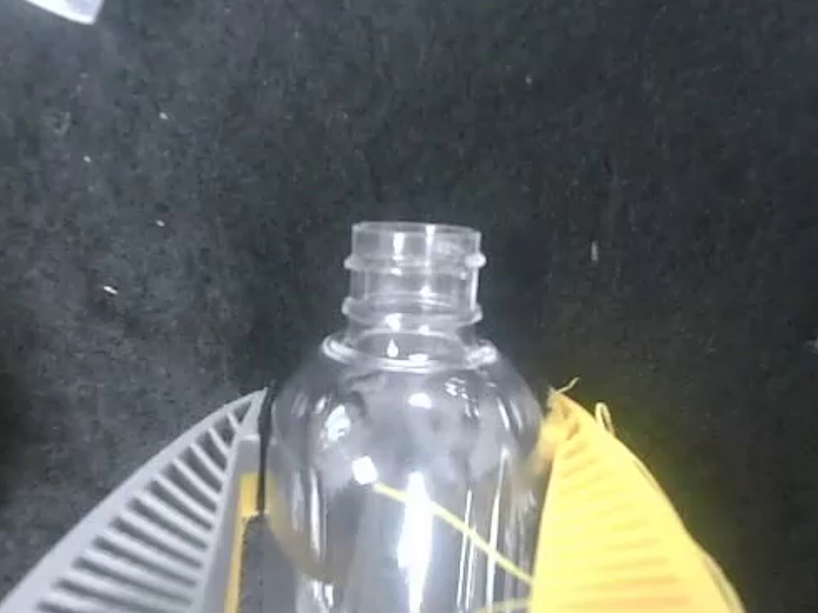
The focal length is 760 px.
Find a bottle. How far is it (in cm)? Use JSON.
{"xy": [403, 437], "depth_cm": 10.7}
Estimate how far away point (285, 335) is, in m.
0.132
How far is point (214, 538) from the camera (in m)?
0.098
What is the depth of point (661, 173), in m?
0.125
